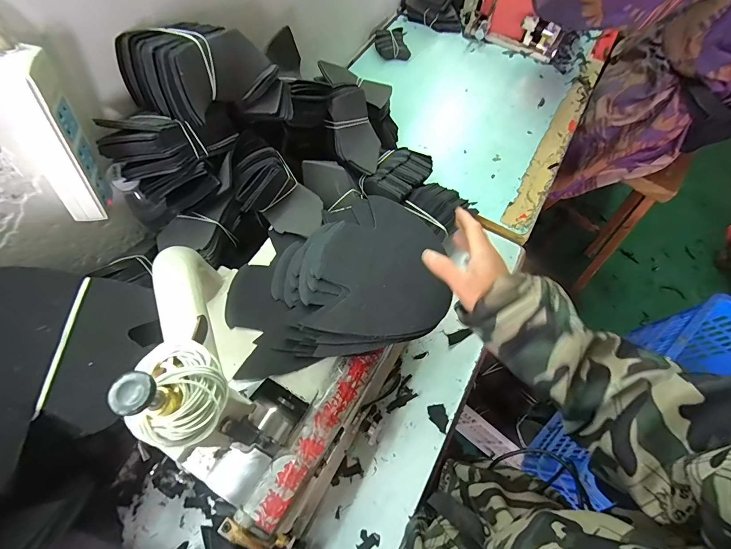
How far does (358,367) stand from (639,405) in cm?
27.3

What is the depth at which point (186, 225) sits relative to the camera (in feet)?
1.585

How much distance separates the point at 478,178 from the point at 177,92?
1.850ft

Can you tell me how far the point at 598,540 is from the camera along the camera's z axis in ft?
0.672

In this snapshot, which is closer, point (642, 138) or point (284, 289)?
point (284, 289)

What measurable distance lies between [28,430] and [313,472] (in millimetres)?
268

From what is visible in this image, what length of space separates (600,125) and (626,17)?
10.60 inches

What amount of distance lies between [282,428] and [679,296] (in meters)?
1.848

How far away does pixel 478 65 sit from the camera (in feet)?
2.868

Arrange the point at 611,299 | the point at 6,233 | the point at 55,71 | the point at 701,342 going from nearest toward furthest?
the point at 55,71
the point at 6,233
the point at 701,342
the point at 611,299

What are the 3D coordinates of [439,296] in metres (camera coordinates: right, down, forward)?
(0.091, 0.026, 0.430)

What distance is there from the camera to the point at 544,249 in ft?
5.285

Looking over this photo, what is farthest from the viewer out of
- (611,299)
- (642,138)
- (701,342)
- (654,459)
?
(611,299)

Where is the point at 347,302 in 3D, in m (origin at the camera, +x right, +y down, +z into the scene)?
(-0.021, 0.032, 0.405)

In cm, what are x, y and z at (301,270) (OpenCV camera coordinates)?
(-8.1, -0.5, 43.9)

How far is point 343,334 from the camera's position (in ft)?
1.275

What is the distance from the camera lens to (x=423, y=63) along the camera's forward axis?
2.807 feet

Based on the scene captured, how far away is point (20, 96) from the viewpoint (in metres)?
0.297

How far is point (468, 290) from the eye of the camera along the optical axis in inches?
14.12

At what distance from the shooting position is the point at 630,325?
1.481 m

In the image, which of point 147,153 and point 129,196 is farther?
point 129,196

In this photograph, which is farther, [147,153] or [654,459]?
[147,153]

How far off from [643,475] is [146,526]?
0.580 meters
